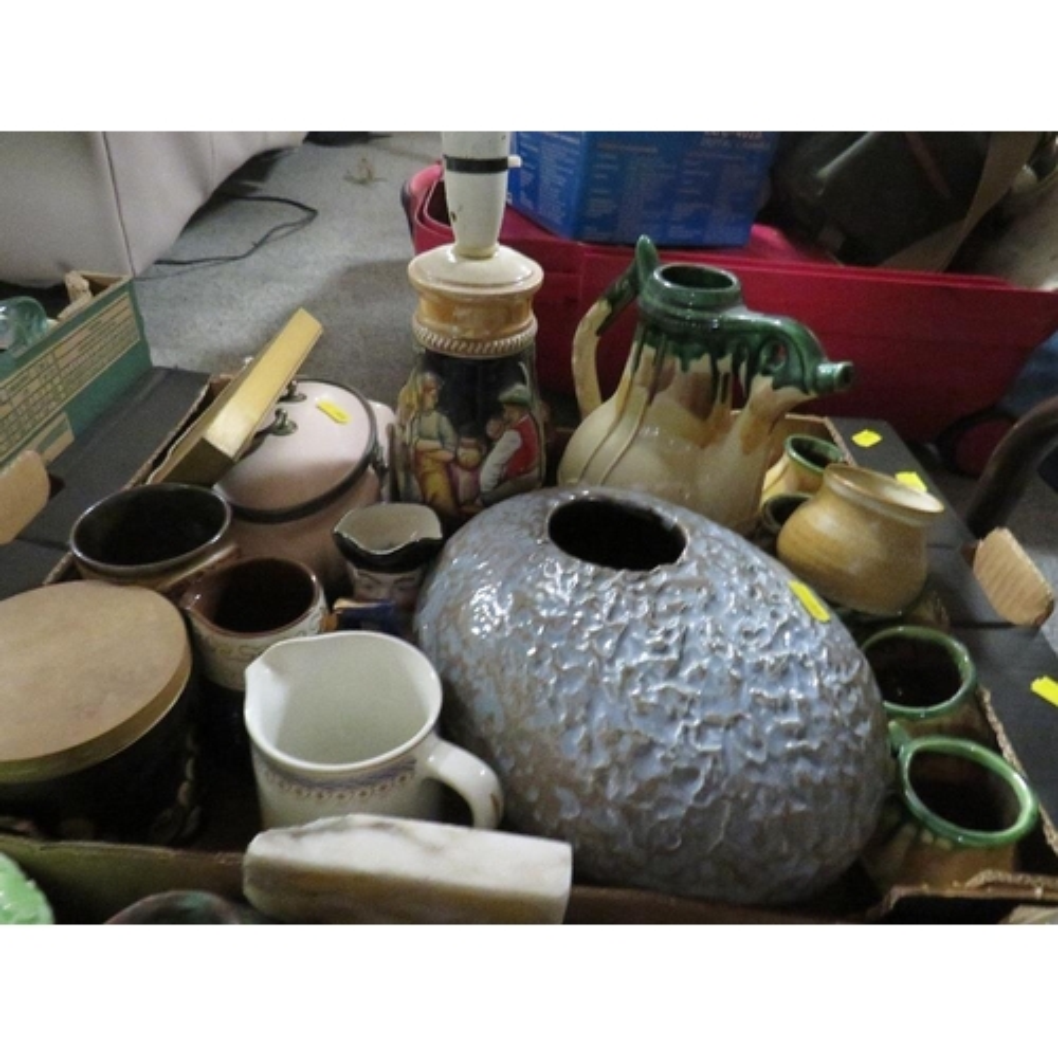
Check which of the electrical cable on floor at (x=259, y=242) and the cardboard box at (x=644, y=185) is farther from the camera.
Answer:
I'd go with the electrical cable on floor.
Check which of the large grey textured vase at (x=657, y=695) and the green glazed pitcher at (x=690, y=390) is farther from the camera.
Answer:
I'd go with the green glazed pitcher.
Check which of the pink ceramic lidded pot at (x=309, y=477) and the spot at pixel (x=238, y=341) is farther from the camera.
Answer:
I'd go with the spot at pixel (x=238, y=341).
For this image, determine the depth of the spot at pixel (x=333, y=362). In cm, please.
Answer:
Somewhere near 152.0 centimetres.
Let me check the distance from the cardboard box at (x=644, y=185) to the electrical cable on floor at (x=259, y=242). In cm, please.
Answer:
Looks like 81.2 centimetres.
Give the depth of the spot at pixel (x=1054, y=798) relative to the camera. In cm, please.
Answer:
The depth is 75.3 centimetres.
